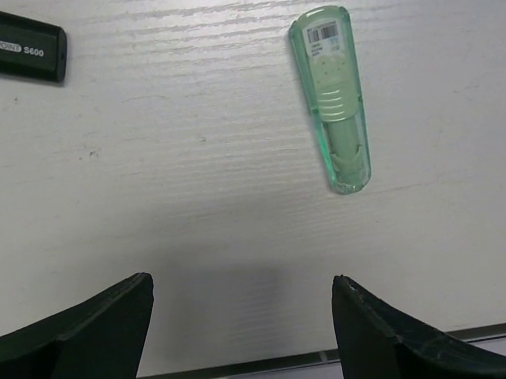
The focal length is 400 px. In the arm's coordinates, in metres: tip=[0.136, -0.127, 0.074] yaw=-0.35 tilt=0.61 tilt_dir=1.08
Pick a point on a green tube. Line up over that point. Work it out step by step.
Green tube: pixel (337, 103)
Where the gripper would land: (234, 235)
Error right in the picture ~ 0.049 m
Error up in the picture ~ 0.067 m
Picture right, in the arm's axes = (cos(yaw), sin(yaw)) = (cos(-0.35), sin(-0.35)) = (0.939, -0.343)
Picture up, in the arm's axes = (-sin(yaw), cos(yaw)) = (0.343, 0.939)
Move = error right * picture right + error up * picture up = 0.049 * (0.939, -0.343) + 0.067 * (0.343, 0.939) = (0.069, 0.046) m
New position = tip + move = (0.136, -0.127) + (0.069, 0.046) = (0.205, -0.081) m
Distance to move = sqrt(0.069**2 + 0.046**2) = 0.083 m
Already lined up (within 0.02 m)? 0.083 >= 0.02, so no
